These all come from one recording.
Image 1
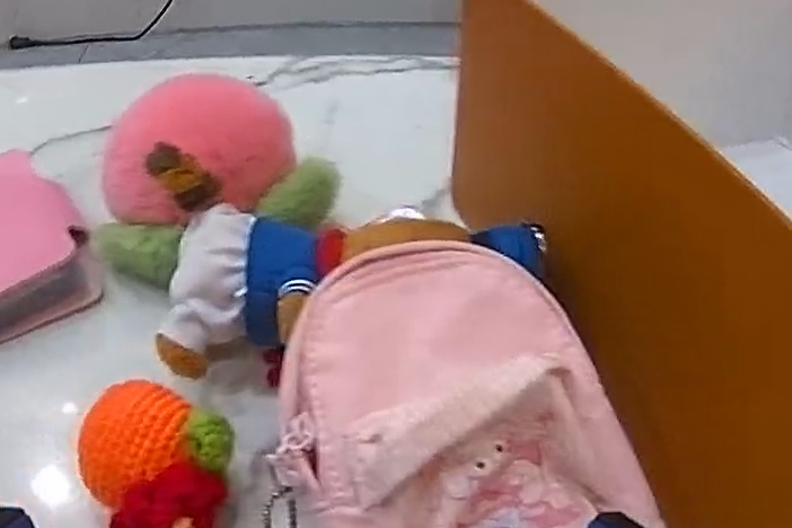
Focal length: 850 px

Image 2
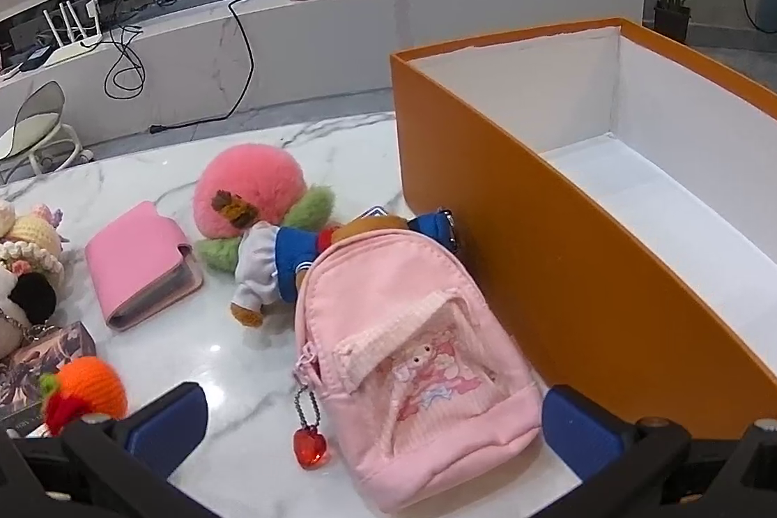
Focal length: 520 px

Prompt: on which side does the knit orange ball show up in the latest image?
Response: left

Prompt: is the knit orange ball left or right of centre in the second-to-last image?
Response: left

